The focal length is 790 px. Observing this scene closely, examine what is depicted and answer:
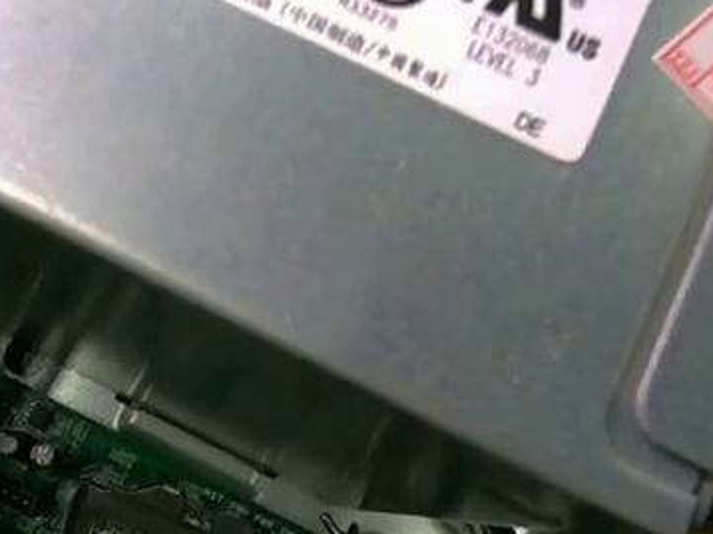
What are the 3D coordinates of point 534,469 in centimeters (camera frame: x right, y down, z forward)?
(1.1, 1.3, 4.9)

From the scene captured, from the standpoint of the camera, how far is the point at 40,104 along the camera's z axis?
51mm

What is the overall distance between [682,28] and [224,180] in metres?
0.034

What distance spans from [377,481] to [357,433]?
35 millimetres

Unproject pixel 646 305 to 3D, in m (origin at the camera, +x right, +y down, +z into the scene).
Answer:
(0.019, 0.003, 0.053)

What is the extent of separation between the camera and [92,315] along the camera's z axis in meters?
0.080

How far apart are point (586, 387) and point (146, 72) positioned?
3.5 centimetres

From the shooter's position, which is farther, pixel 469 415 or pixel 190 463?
pixel 190 463

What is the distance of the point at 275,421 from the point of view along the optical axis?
0.302ft

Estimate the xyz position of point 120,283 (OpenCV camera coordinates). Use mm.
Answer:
(-17, 1, 55)

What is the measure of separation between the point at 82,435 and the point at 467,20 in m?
0.151

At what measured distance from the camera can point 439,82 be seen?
55mm

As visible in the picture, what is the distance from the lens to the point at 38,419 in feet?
0.579

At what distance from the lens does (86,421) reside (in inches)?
7.04

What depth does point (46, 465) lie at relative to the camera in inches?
6.81

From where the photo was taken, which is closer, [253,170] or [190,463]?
[253,170]

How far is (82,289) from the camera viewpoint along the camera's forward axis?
0.220ft

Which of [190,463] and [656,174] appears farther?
[190,463]

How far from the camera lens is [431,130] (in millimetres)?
54
